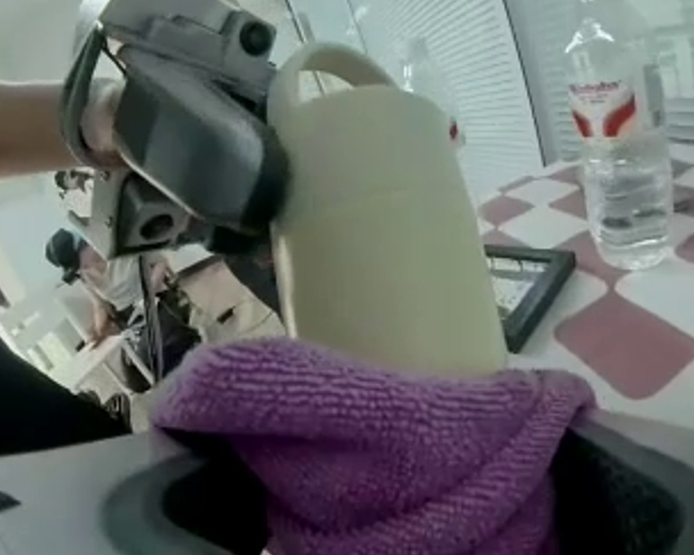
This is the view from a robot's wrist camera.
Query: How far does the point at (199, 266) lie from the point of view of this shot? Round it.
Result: 123 inches
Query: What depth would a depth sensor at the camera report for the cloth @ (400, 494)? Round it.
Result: 2 inches
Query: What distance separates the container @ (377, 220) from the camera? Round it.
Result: 3 inches
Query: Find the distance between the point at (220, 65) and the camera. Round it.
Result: 6 inches
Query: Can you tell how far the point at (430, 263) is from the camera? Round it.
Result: 3 inches
